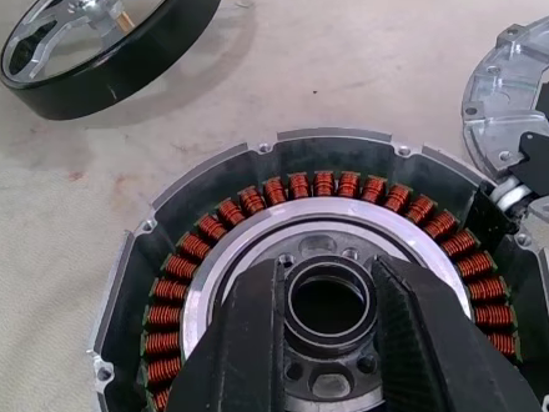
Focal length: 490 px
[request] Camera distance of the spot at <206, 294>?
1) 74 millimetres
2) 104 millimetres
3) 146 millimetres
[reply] 2
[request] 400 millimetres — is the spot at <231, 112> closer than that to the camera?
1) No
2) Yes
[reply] 2
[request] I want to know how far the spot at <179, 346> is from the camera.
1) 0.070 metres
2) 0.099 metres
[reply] 2
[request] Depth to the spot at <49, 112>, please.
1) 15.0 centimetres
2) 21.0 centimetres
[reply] 1
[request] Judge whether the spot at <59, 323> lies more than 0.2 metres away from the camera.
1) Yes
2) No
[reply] 2
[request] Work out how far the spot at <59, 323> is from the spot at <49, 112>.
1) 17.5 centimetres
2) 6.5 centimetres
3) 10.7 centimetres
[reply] 2
